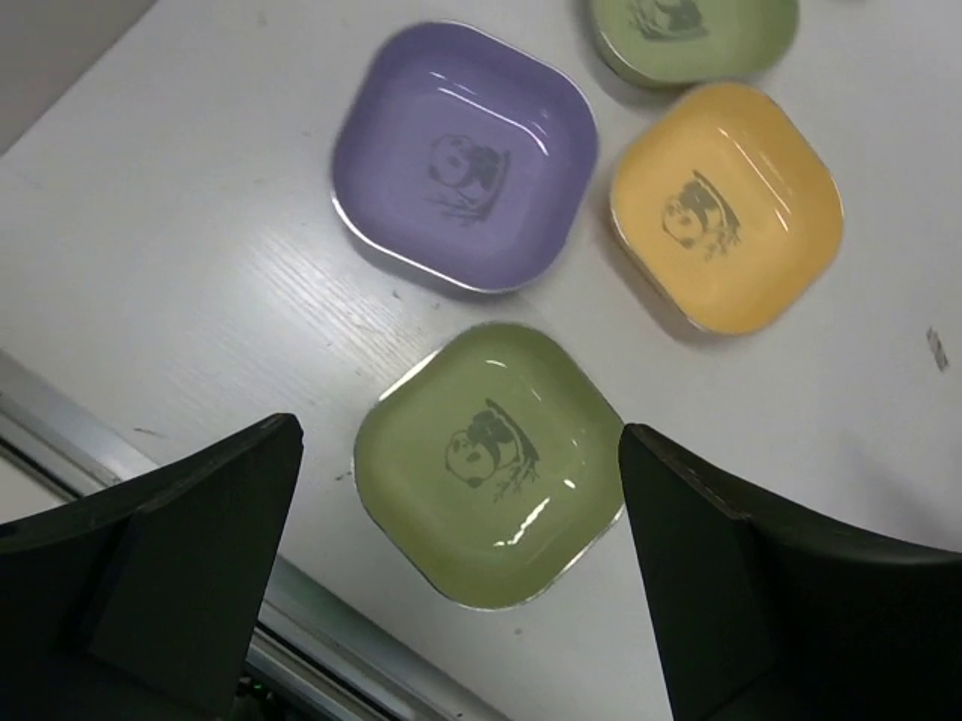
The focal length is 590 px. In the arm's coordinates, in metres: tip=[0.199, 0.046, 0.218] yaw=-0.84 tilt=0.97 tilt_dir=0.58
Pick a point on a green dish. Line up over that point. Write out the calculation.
Green dish: at (486, 457)
Where the gripper would land: (397, 419)
Offset right in the image: about 0.054 m
Offset up in the image: about -0.023 m
Image right, in the arm's axes = (cos(yaw), sin(yaw)) = (cos(-0.84), sin(-0.84)) = (0.667, -0.745)
Image up, in the arm's axes = (-sin(yaw), cos(yaw)) = (0.745, 0.667)
Move = offset right * image right + offset up * image up = 0.054 * (0.667, -0.745) + (-0.023) * (0.745, 0.667) = (0.019, -0.056) m
Goal = tip + move = (0.199, 0.046) + (0.019, -0.056) = (0.218, -0.010) m
Length of the move = sqrt(0.019^2 + (-0.056)^2) = 0.059 m
Lined up before the move (within 0.02 m)? 0.059 >= 0.02, so no
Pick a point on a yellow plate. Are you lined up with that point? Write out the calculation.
Yellow plate: at (726, 206)
Where the gripper would land: (397, 419)
Offset right in the image: about 0.219 m
Offset up in the image: about 0.144 m
Image right, in the arm's axes = (cos(yaw), sin(yaw)) = (cos(-0.84), sin(-0.84)) = (0.667, -0.745)
Image up, in the arm's axes = (-sin(yaw), cos(yaw)) = (0.745, 0.667)
Move = offset right * image right + offset up * image up = 0.219 * (0.667, -0.745) + 0.144 * (0.745, 0.667) = (0.253, -0.067) m
Goal = tip + move = (0.199, 0.046) + (0.253, -0.067) = (0.452, -0.021) m
Length of the move = sqrt(0.253^2 + (-0.067)^2) = 0.262 m
Lined up (within 0.02 m)? 0.262 >= 0.02, so no
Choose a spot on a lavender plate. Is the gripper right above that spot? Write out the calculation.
Lavender plate: at (466, 153)
Where the gripper would land: (397, 419)
Offset right in the image: about 0.040 m
Offset up in the image: about 0.164 m
Image right, in the arm's axes = (cos(yaw), sin(yaw)) = (cos(-0.84), sin(-0.84)) = (0.667, -0.745)
Image up, in the arm's axes = (-sin(yaw), cos(yaw)) = (0.745, 0.667)
Move = offset right * image right + offset up * image up = 0.040 * (0.667, -0.745) + 0.164 * (0.745, 0.667) = (0.149, 0.080) m
Goal = tip + move = (0.199, 0.046) + (0.149, 0.080) = (0.348, 0.126) m
Length of the move = sqrt(0.149^2 + 0.080^2) = 0.169 m
Lined up (within 0.02 m)? 0.169 >= 0.02, so no
